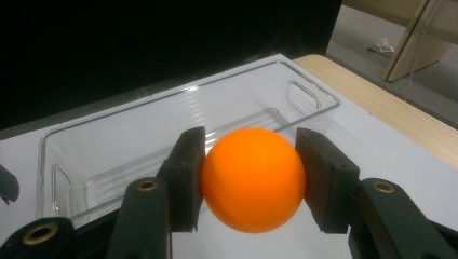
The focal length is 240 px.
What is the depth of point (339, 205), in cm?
7.1
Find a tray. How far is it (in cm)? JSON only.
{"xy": [108, 150], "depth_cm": 24.0}
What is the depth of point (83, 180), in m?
0.24
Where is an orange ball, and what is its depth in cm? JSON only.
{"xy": [253, 172], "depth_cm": 7.5}
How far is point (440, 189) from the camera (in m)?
0.23
